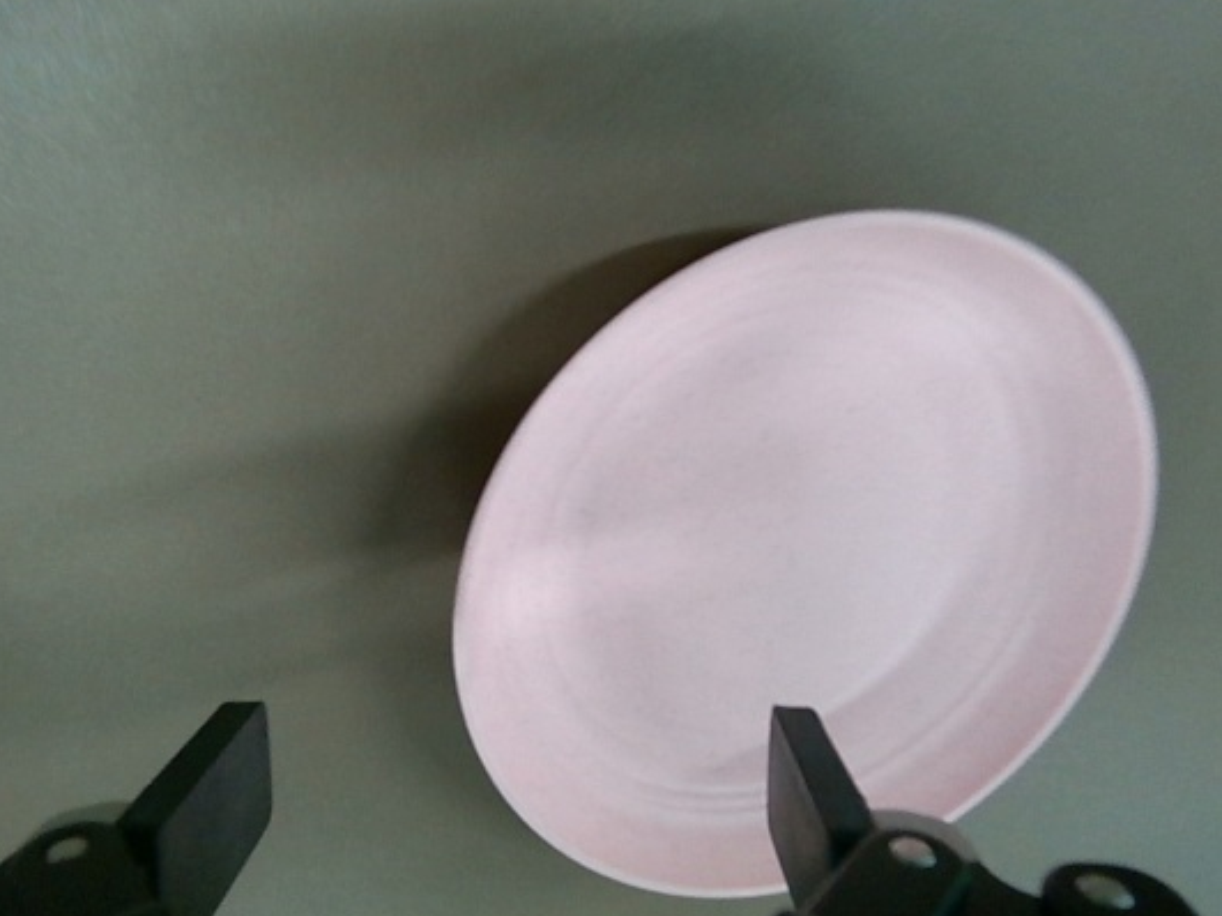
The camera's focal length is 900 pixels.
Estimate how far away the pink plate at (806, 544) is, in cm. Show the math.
Physical span: about 19.5 cm
Opposite edges: (459, 692), (1149, 403)
Span in pixels = sqrt((1149 - 459)^2 + (692 - 403)^2) = 748 px
Depth = focal length * physical span / span in pixels = 900 * 19.5 / 748 = 23.5 cm
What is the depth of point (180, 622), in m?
0.223
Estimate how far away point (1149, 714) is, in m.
0.322
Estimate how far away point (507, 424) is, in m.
0.226
